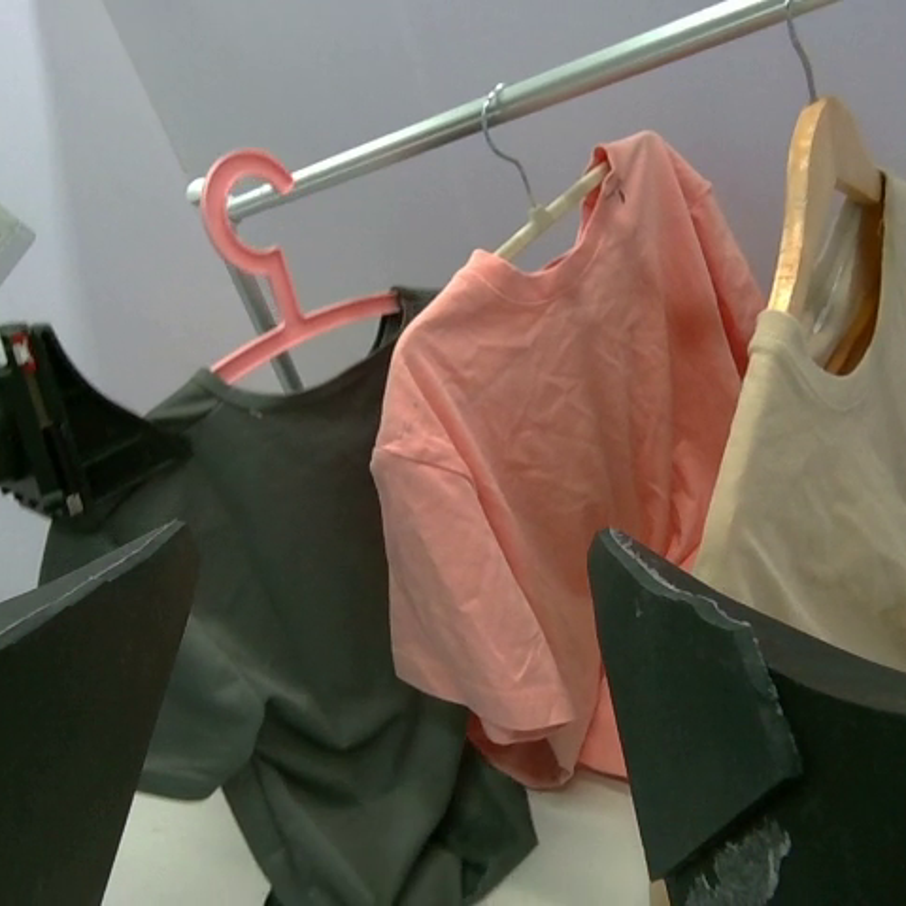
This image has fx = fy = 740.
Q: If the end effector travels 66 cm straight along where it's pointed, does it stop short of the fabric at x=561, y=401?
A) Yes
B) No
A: B)
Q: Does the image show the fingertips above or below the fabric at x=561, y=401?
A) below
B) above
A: A)
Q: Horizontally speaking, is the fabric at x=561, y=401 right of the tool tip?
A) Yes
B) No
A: A)
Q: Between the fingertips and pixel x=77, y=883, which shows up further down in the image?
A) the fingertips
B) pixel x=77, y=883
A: B)
